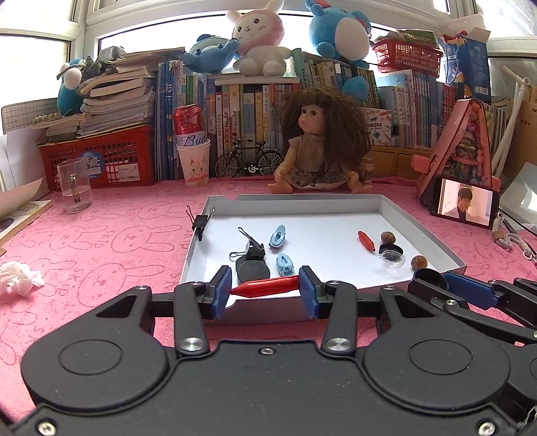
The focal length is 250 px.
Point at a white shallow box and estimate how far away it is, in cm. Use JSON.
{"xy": [323, 224], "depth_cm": 37.8}
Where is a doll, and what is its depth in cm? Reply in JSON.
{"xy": [323, 123], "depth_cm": 48.1}
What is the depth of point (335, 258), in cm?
29.7
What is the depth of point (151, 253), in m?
0.300
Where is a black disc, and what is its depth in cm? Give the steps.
Pixel: (252, 270)
Endpoints: (237, 273), (268, 267)
Apparent span = sqrt((268 - 237)^2 + (273 - 267)^2) = 32 px
Actual span: about 3.2 cm
Distance from the camera = focal length * actual span / apparent span = 250 * 3.2 / 32 = 25.0 cm
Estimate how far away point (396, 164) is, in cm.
60.6
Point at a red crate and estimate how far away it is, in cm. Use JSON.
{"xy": [396, 55], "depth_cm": 54.0}
